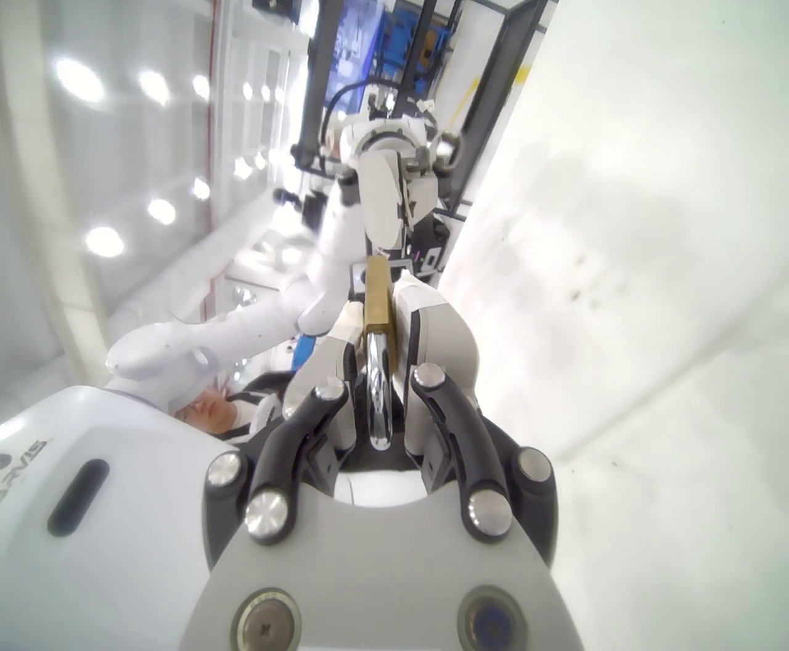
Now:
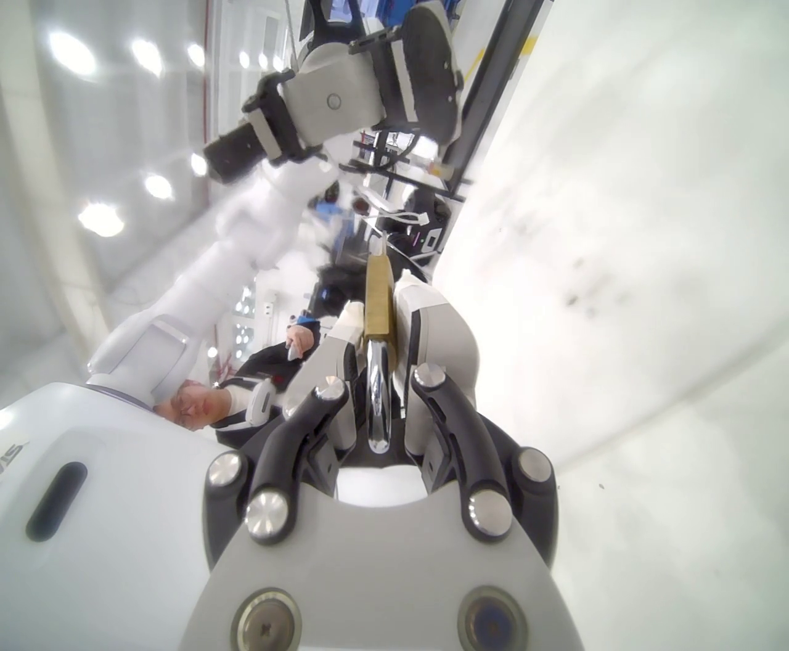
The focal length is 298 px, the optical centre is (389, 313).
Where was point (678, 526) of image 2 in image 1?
[689, 488]
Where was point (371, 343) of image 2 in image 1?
moved
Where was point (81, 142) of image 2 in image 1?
[88, 167]
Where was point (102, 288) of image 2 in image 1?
[103, 309]
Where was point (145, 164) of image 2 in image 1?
[149, 190]
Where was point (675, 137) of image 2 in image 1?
[659, 145]
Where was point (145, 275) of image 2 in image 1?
[145, 297]
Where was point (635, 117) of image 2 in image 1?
[623, 130]
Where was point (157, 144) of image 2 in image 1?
[162, 170]
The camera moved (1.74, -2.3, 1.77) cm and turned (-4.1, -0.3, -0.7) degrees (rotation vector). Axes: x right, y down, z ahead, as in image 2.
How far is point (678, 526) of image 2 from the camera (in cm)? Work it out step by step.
In image 1: (689, 488)
Lens distortion: too large to triangulate
Depth by eye ≈ 14.4 cm
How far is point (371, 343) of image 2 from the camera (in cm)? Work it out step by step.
In image 1: it moved, so can't triangulate
Depth by eye ≈ 9.7 cm
